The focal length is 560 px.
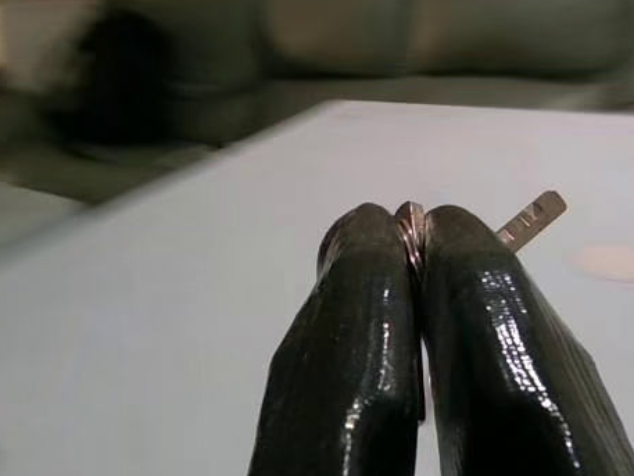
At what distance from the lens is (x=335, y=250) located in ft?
0.271

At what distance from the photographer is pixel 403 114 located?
2.713 ft

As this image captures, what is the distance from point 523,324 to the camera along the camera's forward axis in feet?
0.205

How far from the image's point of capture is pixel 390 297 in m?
0.069

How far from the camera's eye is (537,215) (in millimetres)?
108

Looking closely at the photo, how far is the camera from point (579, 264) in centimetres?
30.9

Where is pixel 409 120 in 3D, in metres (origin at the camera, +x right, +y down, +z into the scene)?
(0.136, -0.173, 0.806)

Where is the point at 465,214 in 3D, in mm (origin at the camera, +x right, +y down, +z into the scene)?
(25, -4, 92)

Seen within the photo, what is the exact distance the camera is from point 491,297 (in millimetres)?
65

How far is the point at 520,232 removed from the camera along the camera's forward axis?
0.107m

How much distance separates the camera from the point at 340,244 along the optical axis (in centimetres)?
8.2

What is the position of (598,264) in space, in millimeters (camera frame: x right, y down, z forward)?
(160, 16, 308)
